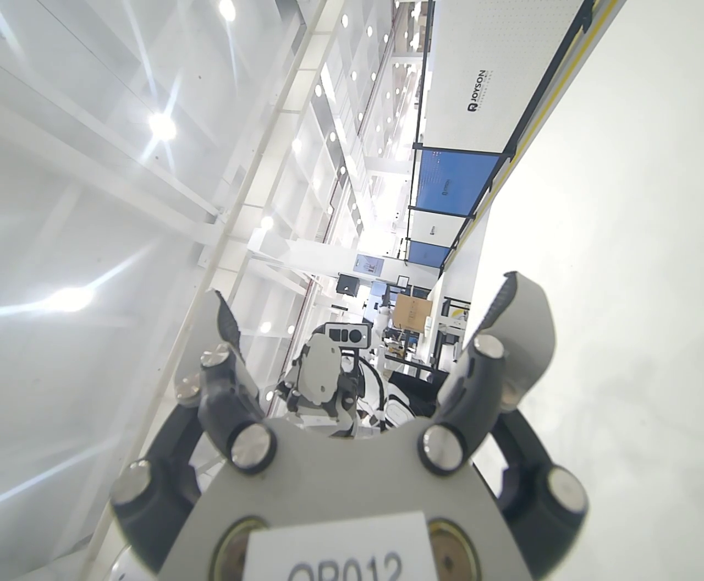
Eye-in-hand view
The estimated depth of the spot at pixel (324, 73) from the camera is 6.42 metres.
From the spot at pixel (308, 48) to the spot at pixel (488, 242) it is 8.04 metres.
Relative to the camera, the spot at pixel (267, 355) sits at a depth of 7.56 metres.
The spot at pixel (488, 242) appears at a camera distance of 0.62 metres.
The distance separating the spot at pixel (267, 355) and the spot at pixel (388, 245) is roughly 5.08 metres.
